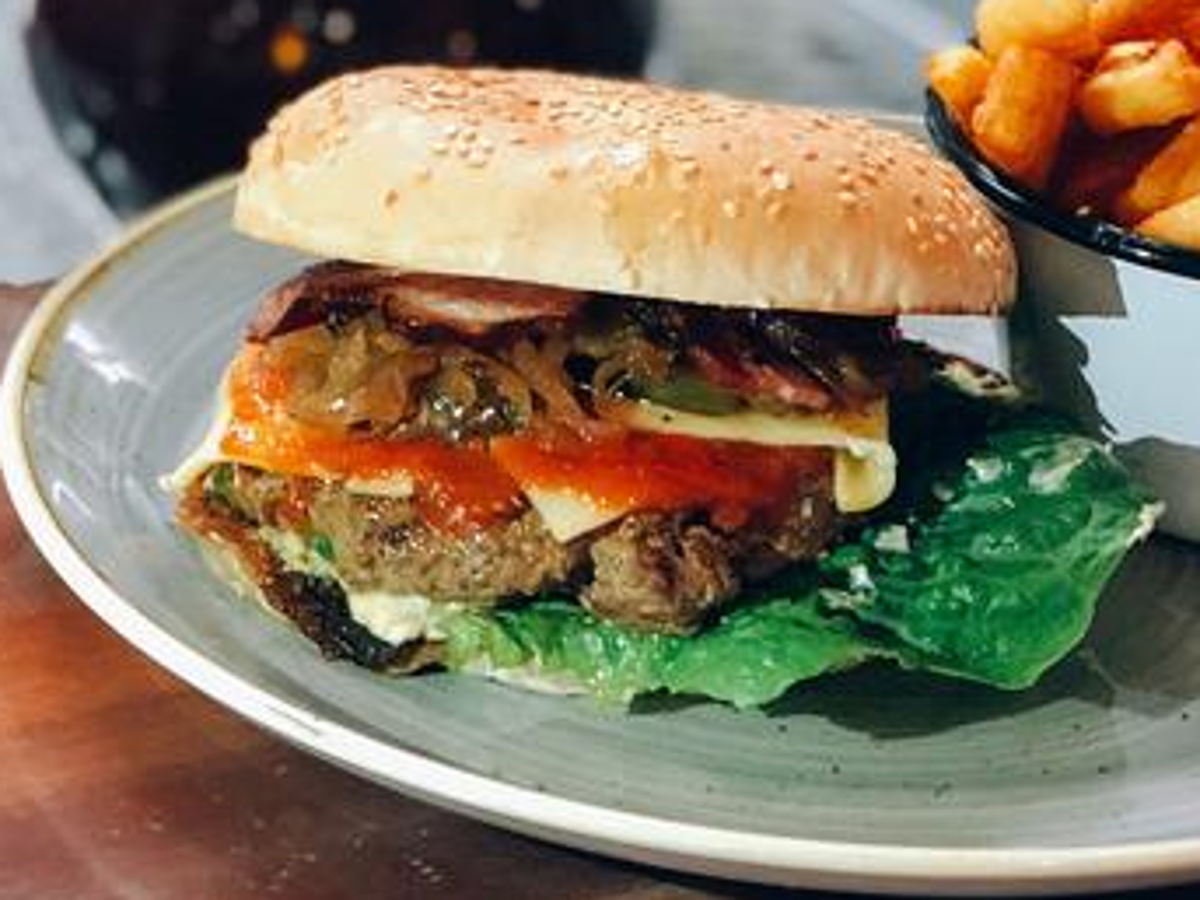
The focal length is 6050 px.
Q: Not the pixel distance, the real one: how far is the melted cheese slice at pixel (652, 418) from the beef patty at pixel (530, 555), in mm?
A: approximately 26 mm
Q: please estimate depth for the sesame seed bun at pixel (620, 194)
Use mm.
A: approximately 845 mm
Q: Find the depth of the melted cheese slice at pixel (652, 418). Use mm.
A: approximately 855 mm
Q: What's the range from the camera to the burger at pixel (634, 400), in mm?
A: approximately 856 mm
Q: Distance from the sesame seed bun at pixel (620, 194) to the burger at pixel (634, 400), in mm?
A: approximately 32 mm
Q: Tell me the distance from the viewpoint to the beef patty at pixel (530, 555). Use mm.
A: approximately 851 mm
